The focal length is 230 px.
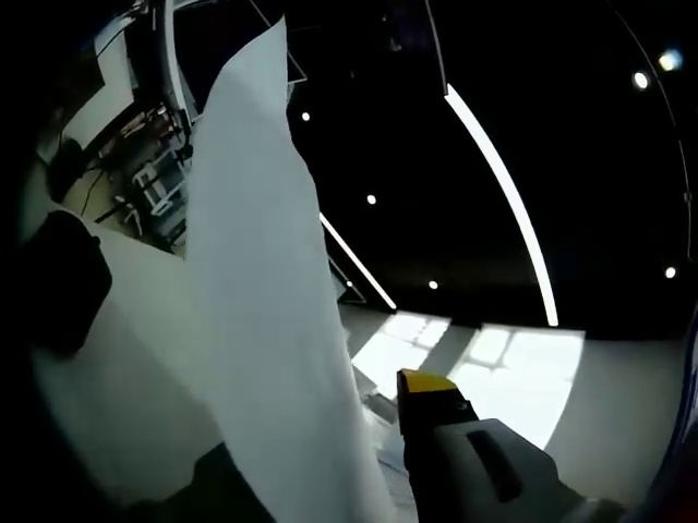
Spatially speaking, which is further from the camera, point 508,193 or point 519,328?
point 519,328

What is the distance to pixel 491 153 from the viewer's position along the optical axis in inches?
56.01

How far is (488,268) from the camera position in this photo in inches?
109.92

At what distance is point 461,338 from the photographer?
10.753ft

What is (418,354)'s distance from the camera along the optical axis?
3.622m

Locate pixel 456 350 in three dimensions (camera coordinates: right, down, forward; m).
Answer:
(1.326, 1.339, 3.144)

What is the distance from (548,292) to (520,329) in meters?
1.083

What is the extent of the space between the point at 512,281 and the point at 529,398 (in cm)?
153.1

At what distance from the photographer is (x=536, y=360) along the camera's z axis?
206.2cm

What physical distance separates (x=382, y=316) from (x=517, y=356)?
3434 millimetres

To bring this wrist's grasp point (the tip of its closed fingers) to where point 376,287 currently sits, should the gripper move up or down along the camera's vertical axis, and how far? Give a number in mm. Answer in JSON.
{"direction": "down", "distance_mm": 458}

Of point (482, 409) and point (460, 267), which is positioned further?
point (460, 267)

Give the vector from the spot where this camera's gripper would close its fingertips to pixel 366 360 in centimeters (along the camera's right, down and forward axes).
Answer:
(-4.3, 191.7, 421.6)

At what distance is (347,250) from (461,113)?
3435 mm

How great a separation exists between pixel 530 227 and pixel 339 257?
175.01 inches

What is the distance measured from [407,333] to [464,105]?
3913 millimetres

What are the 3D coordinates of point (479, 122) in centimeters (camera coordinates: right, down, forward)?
(80.9, -102.8, 132.0)

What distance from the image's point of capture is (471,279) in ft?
10.252

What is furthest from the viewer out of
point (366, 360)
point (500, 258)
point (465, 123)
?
point (366, 360)

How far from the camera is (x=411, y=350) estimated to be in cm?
381.1

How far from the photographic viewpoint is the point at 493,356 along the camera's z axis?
2.596 meters

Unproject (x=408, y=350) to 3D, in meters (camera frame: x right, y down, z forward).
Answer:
(0.700, 1.573, 3.867)

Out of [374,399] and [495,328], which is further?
[495,328]

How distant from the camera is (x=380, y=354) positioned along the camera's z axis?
167.71 inches

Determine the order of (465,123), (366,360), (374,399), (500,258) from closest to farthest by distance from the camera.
(465,123), (374,399), (500,258), (366,360)

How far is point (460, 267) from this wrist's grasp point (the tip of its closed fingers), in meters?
3.278
